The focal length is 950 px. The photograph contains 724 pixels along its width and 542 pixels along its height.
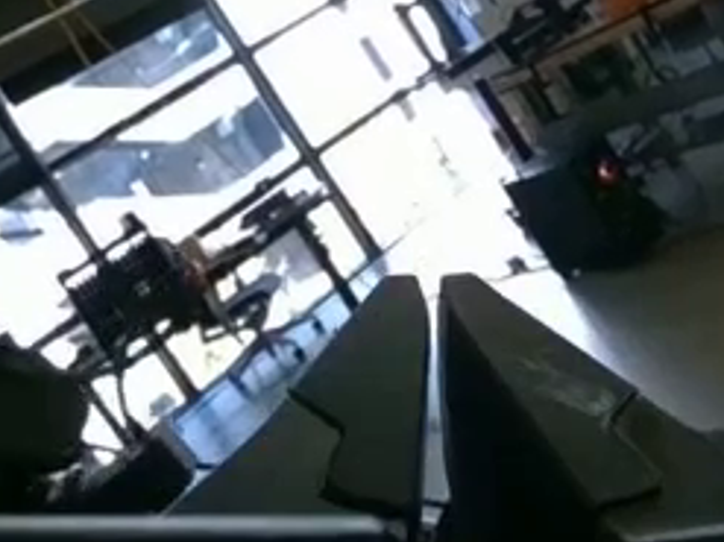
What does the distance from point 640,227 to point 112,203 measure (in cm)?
155.0

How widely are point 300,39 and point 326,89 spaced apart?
0.584 ft

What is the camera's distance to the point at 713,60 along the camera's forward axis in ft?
6.69

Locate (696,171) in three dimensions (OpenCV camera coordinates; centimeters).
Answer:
(81.0, -24.4, 229.3)

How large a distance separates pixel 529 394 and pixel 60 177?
294.0 centimetres

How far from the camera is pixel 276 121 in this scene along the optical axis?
2.95 meters

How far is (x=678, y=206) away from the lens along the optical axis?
2.33 m

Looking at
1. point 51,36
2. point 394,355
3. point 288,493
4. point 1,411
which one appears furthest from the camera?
point 51,36

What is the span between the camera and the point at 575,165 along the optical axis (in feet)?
7.26

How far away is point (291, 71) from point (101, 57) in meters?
0.59

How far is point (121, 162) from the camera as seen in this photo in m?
2.88

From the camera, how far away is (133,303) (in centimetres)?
243.1

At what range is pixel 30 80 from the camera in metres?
2.82

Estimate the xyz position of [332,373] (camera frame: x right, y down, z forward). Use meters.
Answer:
(-0.002, 0.008, 0.079)

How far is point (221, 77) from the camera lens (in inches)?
114.96

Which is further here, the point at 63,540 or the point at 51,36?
the point at 51,36

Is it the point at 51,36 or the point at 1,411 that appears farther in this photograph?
the point at 51,36

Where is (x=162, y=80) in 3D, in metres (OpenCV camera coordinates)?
(-0.620, -0.593, 2.894)

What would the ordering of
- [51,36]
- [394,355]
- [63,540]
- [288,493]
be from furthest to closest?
[51,36] > [394,355] > [288,493] > [63,540]

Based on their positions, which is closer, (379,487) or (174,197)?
(379,487)

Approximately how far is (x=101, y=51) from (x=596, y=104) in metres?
1.52

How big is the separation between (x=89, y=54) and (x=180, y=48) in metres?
0.28

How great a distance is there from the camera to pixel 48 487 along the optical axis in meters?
0.57
